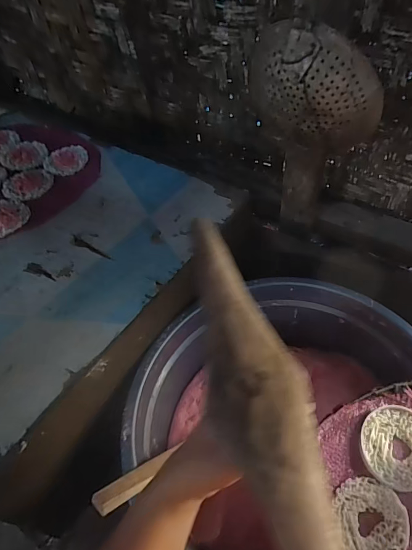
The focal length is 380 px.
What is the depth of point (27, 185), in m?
0.639
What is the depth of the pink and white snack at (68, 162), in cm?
68.8
